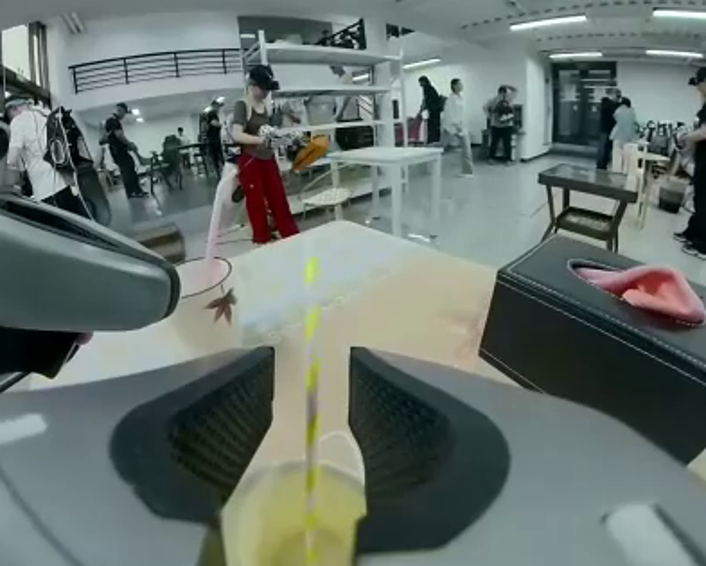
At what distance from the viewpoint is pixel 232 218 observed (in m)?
2.967

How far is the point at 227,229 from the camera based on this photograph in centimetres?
285.3

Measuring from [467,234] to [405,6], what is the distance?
365.5cm

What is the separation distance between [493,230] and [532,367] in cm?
250.2

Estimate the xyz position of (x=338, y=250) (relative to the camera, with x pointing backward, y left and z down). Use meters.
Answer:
(-0.483, 0.025, -0.057)

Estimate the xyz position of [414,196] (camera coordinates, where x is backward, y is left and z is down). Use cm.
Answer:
(-338.3, -80.7, -108.2)

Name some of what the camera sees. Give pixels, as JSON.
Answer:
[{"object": "yellow-striped straw", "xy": [309, 378]}]

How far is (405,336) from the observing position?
1.005 feet

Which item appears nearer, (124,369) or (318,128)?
(124,369)

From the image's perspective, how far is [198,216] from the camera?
2.905 m

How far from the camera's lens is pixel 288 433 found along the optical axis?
0.706ft

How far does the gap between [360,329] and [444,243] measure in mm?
2126

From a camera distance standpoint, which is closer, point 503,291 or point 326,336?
point 503,291

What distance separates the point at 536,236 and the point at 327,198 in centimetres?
184.9

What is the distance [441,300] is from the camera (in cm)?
35.2

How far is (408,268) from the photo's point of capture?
0.422 metres

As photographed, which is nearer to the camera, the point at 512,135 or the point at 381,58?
the point at 381,58

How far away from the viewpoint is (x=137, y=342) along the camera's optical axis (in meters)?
0.287
